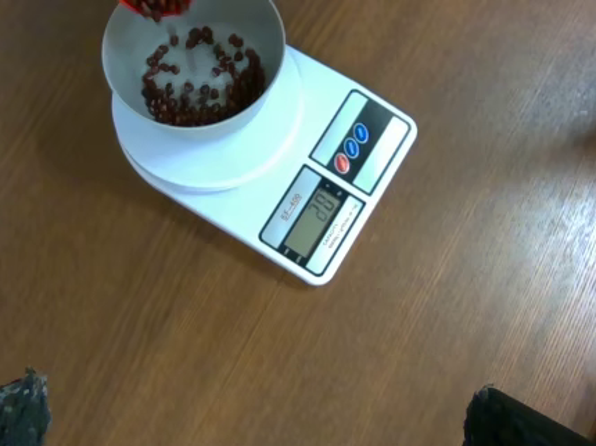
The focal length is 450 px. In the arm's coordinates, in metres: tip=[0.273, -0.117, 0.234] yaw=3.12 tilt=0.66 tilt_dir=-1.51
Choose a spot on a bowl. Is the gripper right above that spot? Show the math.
Bowl: pixel (129, 49)
Going straight down, the gripper lands at: (284, 362)
Gap right in the image ≈ -0.108 m
Gap up in the image ≈ 0.217 m
Image right, in the arm's axes = (cos(yaw), sin(yaw)) = (cos(3.12), sin(3.12)) = (-1.000, 0.022)
Image up, in the arm's axes = (-sin(yaw), cos(yaw)) = (-0.022, -1.000)
Move = gap right × image right + gap up × image up = -0.108 × (-1.000, 0.022) + 0.217 × (-0.022, -1.000) = (0.103, -0.219) m
Goal = tip + move = (0.273, -0.117) + (0.103, -0.219) = (0.376, -0.336) m
Distance to move = √(0.103² + (-0.219)²) = 0.242 m
Lined up (within 0.02 m)? 0.242 ≥ 0.02, so no
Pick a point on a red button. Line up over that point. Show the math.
Red button: pixel (341, 161)
Going straight down, the gripper lands at: (284, 362)
Gap right in the image ≈ 0.044 m
Gap up in the image ≈ 0.151 m
Image right, in the arm's axes = (cos(yaw), sin(yaw)) = (cos(3.12), sin(3.12)) = (-1.000, 0.022)
Image up, in the arm's axes = (-sin(yaw), cos(yaw)) = (-0.022, -1.000)
Move = gap right × image right + gap up × image up = 0.044 × (-1.000, 0.022) + 0.151 × (-0.022, -1.000) = (-0.047, -0.150) m
Goal = tip + move = (0.273, -0.117) + (-0.047, -0.150) = (0.226, -0.267) m
Distance to move = √((-0.047)² + (-0.150)²) = 0.157 m
Lined up to begin with (within 0.02 m)? 0.157 ≥ 0.02, so no
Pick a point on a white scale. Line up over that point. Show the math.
White scale: pixel (286, 180)
Going straight down, the gripper lands at: (284, 362)
Gap right in the image ≈ 0.002 m
Gap up in the image ≈ 0.134 m
Image right, in the arm's axes = (cos(yaw), sin(yaw)) = (cos(3.12), sin(3.12)) = (-1.000, 0.022)
Image up, in the arm's axes = (-sin(yaw), cos(yaw)) = (-0.022, -1.000)
Move = gap right × image right + gap up × image up = 0.002 × (-1.000, 0.022) + 0.134 × (-0.022, -1.000) = (-0.005, -0.134) m
Goal = tip + move = (0.273, -0.117) + (-0.005, -0.134) = (0.268, -0.251) m
Distance to move = √((-0.005)² + (-0.134)²) = 0.134 m
Lined up to begin with (within 0.02 m)? 0.134 ≥ 0.02, so no
